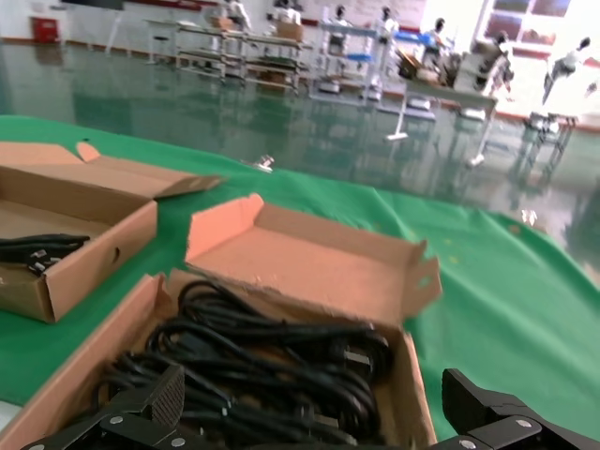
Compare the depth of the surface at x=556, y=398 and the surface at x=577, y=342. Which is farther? The surface at x=577, y=342.
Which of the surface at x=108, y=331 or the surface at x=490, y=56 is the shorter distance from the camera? The surface at x=108, y=331.
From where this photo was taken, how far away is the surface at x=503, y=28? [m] ~3.93 m.
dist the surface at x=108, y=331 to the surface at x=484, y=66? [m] ~2.97 m.
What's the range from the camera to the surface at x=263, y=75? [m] ~4.61 m.
